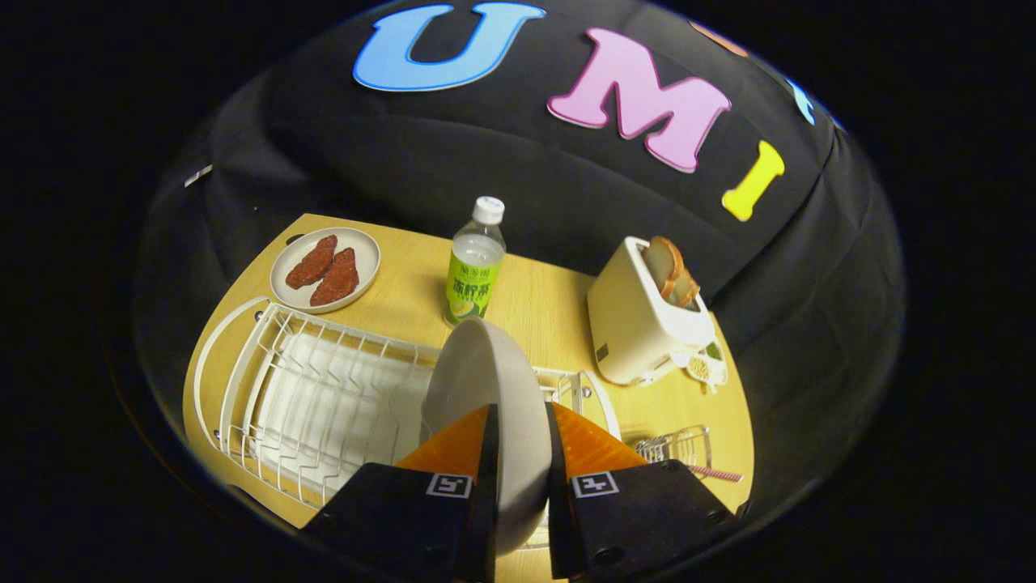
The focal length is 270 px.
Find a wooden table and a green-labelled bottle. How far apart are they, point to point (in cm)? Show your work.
Wooden table: pixel (542, 303), depth: about 44.2 cm
Green-labelled bottle: pixel (475, 263), depth: about 26.1 cm
Offset across the image: about 9.2 cm
Depth offset = 44.2 - 26.1 = 18.1 cm
Total distance = sqrt(offset across the image^2 + depth offset^2) = sqrt(9.2^2 + 18.1^2) = 20.3 cm
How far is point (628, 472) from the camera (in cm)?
6.4
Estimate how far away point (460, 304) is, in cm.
30.6
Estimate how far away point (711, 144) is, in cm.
36.2
